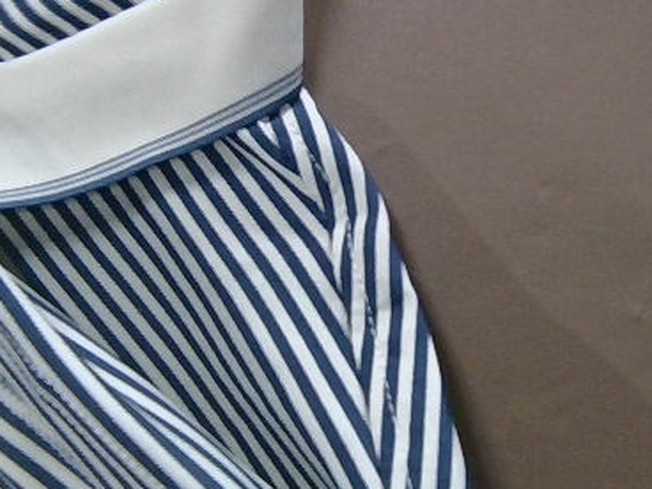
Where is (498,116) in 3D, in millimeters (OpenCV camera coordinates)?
(42, -31, 196)

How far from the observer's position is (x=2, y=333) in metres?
0.184

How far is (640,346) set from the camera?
0.185 metres

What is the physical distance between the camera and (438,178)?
199 mm

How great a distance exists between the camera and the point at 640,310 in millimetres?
186

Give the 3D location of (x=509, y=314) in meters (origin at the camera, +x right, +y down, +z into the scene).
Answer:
(0.044, 0.017, 0.194)

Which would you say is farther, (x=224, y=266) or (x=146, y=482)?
(x=224, y=266)

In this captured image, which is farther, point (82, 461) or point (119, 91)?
point (119, 91)

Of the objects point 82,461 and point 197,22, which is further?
point 197,22

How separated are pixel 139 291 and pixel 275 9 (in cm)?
7.7

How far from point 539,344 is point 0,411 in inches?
4.89

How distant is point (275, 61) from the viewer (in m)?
0.201

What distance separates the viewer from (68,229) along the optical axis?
21.3 centimetres

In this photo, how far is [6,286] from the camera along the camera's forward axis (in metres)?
0.188

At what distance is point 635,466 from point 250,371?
0.092m

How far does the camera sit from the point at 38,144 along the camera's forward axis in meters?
0.209

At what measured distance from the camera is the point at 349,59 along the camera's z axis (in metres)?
0.206

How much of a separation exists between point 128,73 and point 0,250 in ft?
0.192

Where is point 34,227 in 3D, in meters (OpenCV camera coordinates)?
(-0.075, -0.004, 0.215)

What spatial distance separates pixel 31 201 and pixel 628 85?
149 mm
